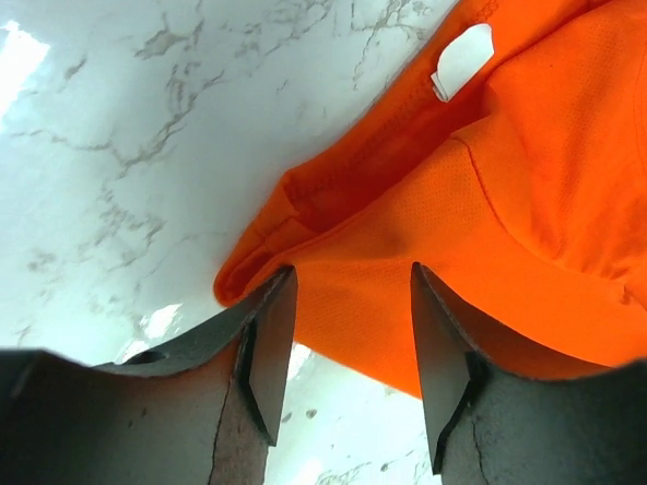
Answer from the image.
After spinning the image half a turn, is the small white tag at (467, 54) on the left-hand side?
yes

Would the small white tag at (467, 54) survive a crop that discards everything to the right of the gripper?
no

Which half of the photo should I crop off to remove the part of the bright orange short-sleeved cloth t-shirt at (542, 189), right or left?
right

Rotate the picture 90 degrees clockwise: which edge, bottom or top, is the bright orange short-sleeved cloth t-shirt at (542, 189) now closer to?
bottom

